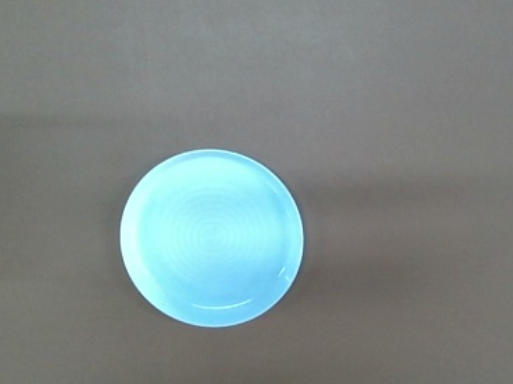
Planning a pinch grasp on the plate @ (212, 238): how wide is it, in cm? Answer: approx. 19 cm
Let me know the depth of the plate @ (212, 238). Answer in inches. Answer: approx. 22 in
